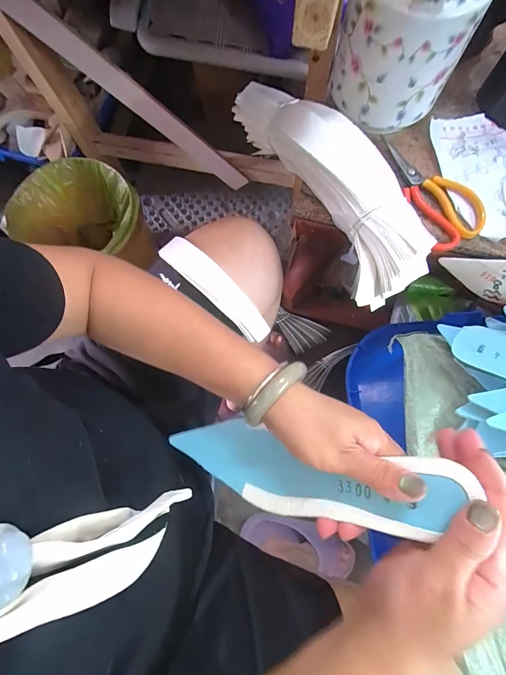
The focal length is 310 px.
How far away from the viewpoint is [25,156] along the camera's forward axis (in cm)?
87.8

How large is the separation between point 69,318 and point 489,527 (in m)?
0.353

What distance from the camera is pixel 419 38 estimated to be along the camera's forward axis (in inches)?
13.28

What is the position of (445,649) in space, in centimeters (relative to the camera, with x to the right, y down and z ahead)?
(11.1, 17.9, 17.9)

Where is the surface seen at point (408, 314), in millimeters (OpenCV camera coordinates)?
(388, -57, 781)

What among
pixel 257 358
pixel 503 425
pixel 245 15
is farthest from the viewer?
pixel 245 15

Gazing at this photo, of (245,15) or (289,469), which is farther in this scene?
(245,15)

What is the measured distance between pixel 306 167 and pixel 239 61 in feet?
1.993

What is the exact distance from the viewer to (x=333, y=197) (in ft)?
1.310

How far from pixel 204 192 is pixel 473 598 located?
1.032 m

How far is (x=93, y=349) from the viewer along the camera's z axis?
405 millimetres

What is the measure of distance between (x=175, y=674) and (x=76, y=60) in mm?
928

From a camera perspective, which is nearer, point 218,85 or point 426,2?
point 426,2

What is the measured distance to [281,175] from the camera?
79.2 centimetres

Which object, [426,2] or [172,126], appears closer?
[426,2]

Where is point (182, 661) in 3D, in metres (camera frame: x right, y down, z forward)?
(-0.065, 0.299, 0.289)

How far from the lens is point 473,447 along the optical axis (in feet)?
0.719

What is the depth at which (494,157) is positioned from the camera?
0.446 m

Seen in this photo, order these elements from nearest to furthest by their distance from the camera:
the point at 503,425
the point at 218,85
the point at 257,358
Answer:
the point at 257,358 < the point at 503,425 < the point at 218,85

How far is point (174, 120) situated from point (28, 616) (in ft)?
2.706

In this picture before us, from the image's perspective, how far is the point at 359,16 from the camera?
35.3 cm

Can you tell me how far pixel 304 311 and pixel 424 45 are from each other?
526mm

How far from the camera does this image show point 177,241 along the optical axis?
1.460 feet
